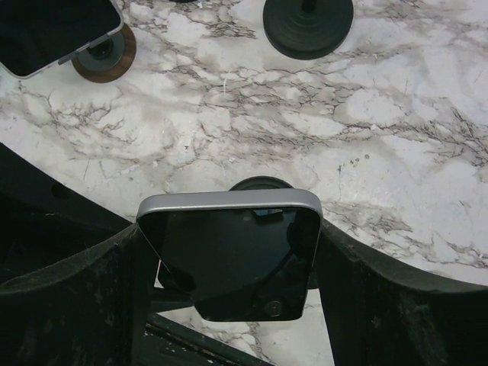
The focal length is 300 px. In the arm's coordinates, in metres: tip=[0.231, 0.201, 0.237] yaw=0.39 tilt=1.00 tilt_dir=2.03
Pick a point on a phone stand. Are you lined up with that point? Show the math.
Phone stand: pixel (306, 30)
Where the gripper would land, going straight down: (234, 224)
Error right in the image ~ 0.059 m
Error up in the image ~ 0.234 m
Image right, in the arm's axes = (cos(yaw), sin(yaw)) = (cos(0.39), sin(0.39)) = (0.925, 0.380)
Image up, in the arm's axes = (-sin(yaw), cos(yaw)) = (-0.380, 0.925)
Move = error right * image right + error up * image up = 0.059 * (0.925, 0.380) + 0.234 * (-0.380, 0.925) = (-0.034, 0.239) m
Target = tip + move = (0.231, 0.201) + (-0.034, 0.239) = (0.197, 0.440) m
Length of the move = sqrt((-0.034)**2 + 0.239**2) = 0.241 m
Lined up (within 0.02 m)? 0.241 >= 0.02, so no
